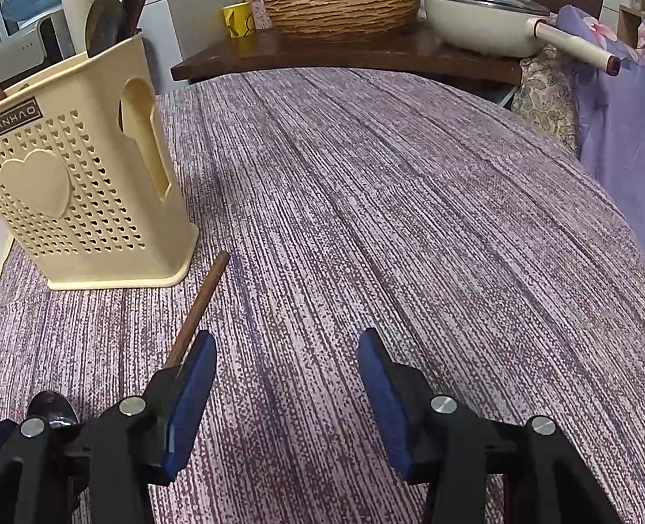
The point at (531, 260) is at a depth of 22 centimetres.
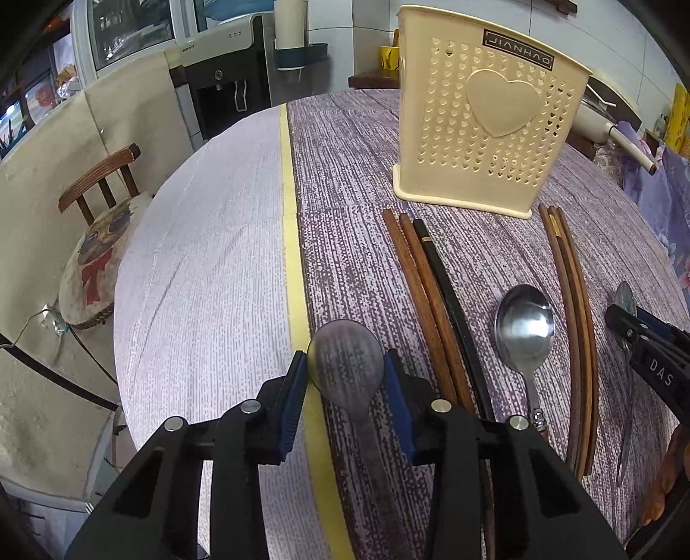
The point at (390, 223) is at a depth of 18 centimetres.
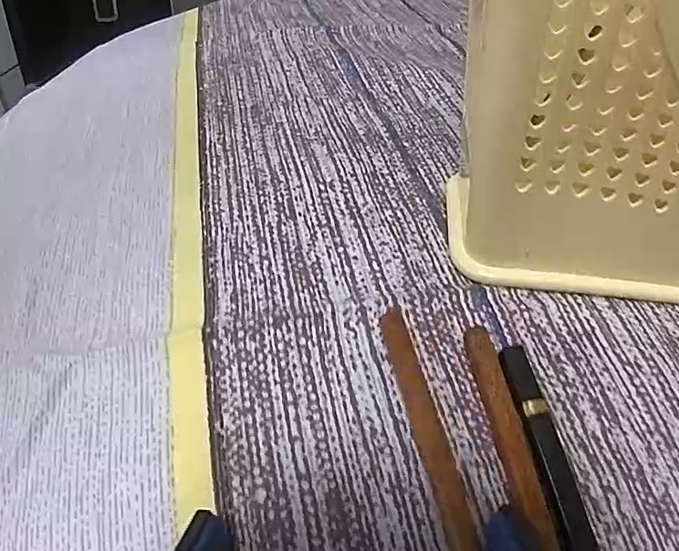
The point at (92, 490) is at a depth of 12 centimetres.
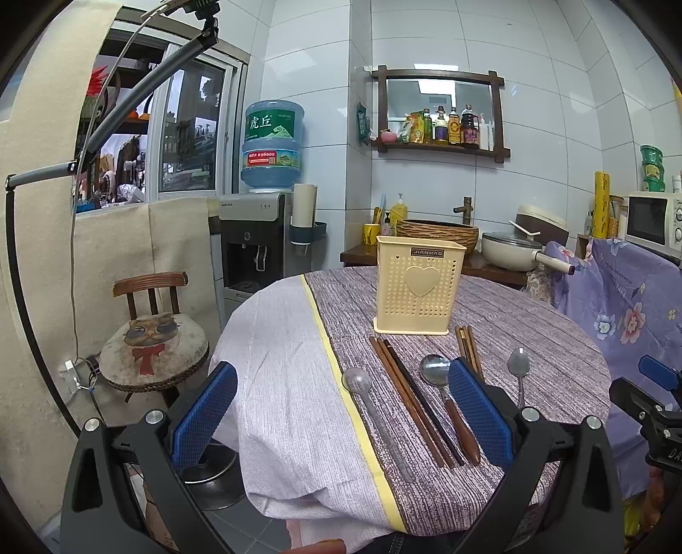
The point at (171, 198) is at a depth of 82 centimetres.
